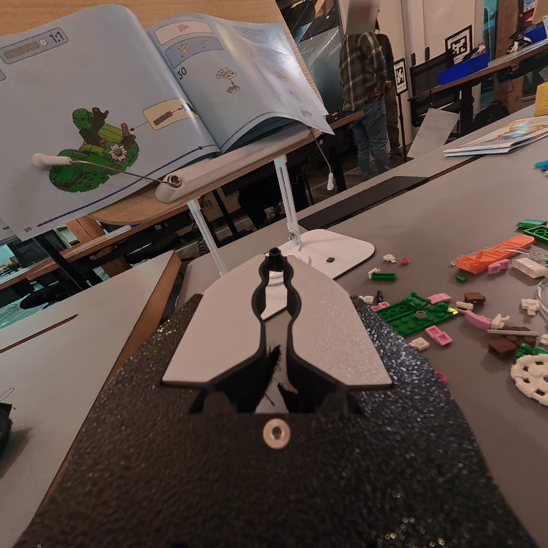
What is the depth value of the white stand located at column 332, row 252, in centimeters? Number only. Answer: 33.4
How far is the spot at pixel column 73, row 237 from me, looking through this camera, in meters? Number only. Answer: 2.689
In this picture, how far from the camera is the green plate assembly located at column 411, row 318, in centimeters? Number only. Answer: 19.0
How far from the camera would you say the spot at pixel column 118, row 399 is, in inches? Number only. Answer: 2.3
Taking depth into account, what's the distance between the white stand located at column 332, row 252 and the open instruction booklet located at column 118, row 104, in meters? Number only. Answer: 0.279
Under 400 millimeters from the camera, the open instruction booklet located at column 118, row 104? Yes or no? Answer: yes
